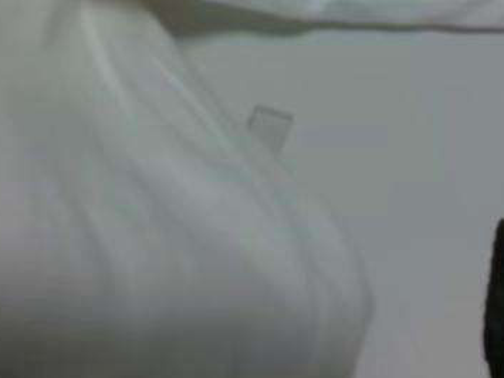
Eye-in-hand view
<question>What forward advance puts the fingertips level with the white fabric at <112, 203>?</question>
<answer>I'd say 20 millimetres.</answer>
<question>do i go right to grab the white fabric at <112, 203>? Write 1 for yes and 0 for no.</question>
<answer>0</answer>
